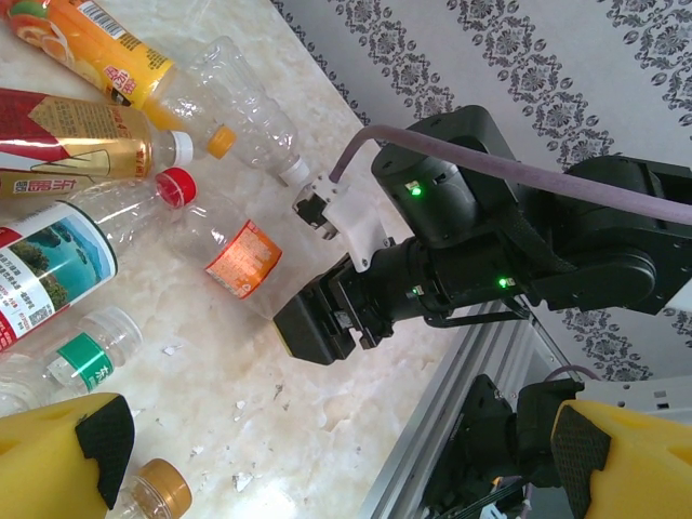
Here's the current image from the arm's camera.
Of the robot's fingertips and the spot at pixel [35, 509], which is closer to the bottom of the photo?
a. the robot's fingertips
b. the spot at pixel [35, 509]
b
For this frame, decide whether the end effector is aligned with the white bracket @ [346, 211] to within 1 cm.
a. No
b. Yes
a
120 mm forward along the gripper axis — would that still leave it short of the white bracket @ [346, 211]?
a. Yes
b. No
a
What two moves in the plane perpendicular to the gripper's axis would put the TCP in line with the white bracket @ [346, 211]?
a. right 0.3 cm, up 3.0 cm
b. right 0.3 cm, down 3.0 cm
b
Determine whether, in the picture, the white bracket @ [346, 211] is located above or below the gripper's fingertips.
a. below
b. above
b
